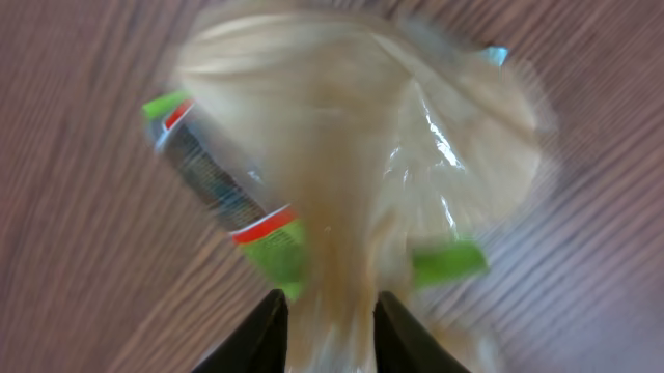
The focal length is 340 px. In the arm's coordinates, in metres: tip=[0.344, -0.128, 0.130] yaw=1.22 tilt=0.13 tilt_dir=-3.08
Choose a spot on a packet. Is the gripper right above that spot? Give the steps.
Packet: at (353, 135)
Going straight down, the gripper lands at: (340, 178)
Gap right in the picture ≈ 0.007 m
Gap up in the picture ≈ 0.028 m
Picture right, in the arm's axes = (cos(yaw), sin(yaw)) = (cos(1.22), sin(1.22)) = (0.344, 0.939)
Picture up, in the arm's axes = (-sin(yaw), cos(yaw)) = (-0.939, 0.344)
Move = gap right · picture right + gap up · picture up = 0.007 · (0.344, 0.939) + 0.028 · (-0.939, 0.344) = (-0.024, 0.016) m
New position = tip + move = (0.344, -0.128) + (-0.024, 0.016) = (0.320, -0.112) m
Distance to move = √((-0.024)² + 0.016²) = 0.029 m
Lined up (within 0.02 m)? 0.029 ≥ 0.02, so no
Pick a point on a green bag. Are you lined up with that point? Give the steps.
Green bag: at (272, 249)
Going straight down, the gripper lands at: (340, 178)
Gap right in the picture ≈ -0.048 m
Gap up in the picture ≈ -0.053 m
Picture right, in the arm's axes = (cos(yaw), sin(yaw)) = (cos(1.22), sin(1.22)) = (0.344, 0.939)
Picture up, in the arm's axes = (-sin(yaw), cos(yaw)) = (-0.939, 0.344)
Move = gap right · picture right + gap up · picture up = -0.048 · (0.344, 0.939) + (-0.053) · (-0.939, 0.344) = (0.033, -0.063) m
New position = tip + move = (0.344, -0.128) + (0.033, -0.063) = (0.377, -0.191) m
Distance to move = √(0.033² + (-0.063)²) = 0.071 m
Lined up (within 0.02 m)? 0.071 ≥ 0.02, so no
